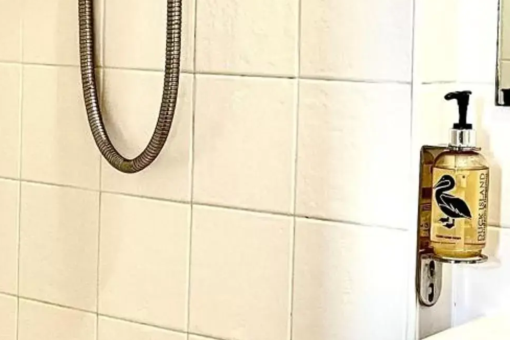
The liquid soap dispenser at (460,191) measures 0.05 m across.
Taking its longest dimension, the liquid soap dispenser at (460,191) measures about 0.16 m.
